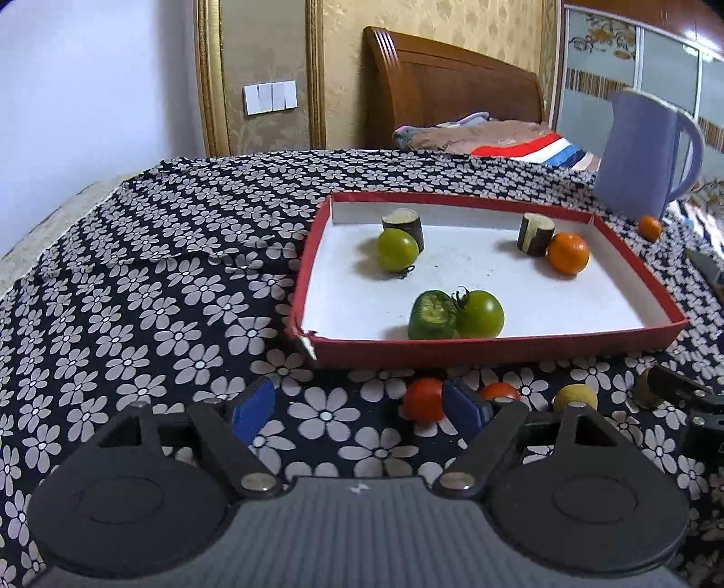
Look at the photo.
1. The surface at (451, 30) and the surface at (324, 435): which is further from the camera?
surface at (451, 30)
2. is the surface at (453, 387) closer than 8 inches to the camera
yes
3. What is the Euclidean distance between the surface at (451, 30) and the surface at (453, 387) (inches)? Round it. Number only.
71
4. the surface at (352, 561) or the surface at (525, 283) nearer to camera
surface at (352, 561)
